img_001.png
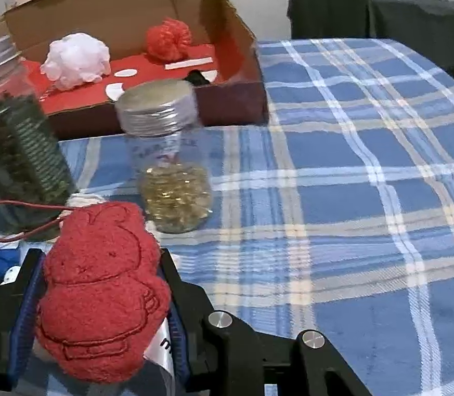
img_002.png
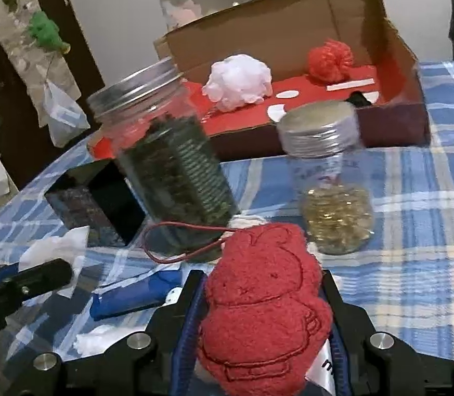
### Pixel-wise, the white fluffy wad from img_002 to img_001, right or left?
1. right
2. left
2.

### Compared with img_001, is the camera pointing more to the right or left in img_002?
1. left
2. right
1.

